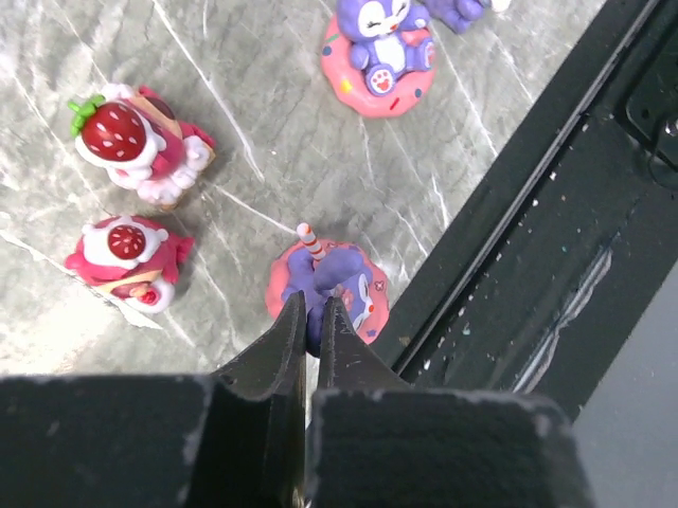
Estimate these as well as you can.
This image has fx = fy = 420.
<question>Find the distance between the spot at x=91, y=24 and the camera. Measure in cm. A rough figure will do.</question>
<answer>20</answer>
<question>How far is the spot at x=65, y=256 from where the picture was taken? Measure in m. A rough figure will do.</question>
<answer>0.21</answer>
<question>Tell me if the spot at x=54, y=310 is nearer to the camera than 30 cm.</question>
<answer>yes</answer>
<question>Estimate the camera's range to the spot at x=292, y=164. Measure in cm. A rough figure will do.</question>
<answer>23</answer>
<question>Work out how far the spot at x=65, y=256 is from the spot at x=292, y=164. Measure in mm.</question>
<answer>125</answer>
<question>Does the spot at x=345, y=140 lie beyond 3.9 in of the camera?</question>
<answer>yes</answer>
